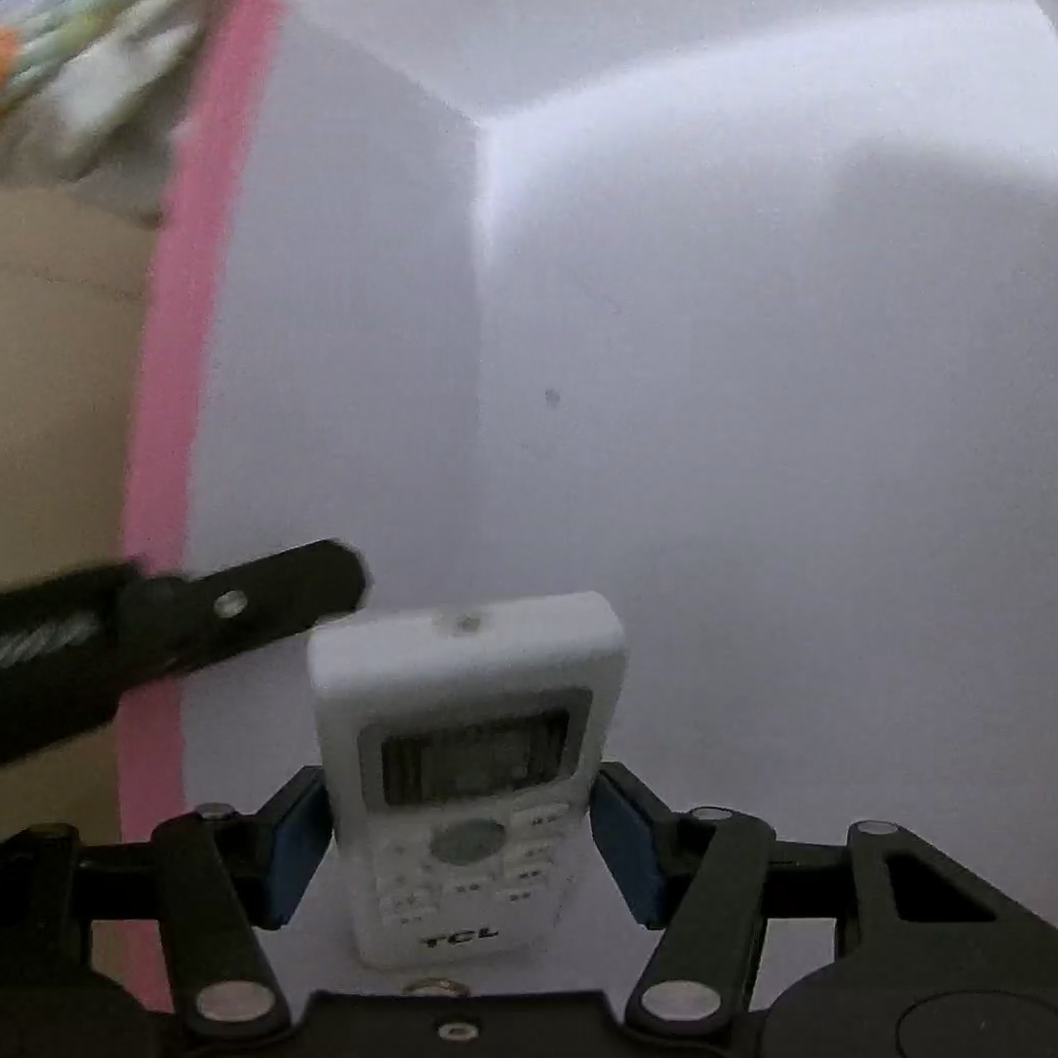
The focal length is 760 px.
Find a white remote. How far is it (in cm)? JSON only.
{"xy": [464, 780], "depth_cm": 11.5}
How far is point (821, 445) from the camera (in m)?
0.167
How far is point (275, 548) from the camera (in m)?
0.183
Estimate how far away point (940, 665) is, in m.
0.148
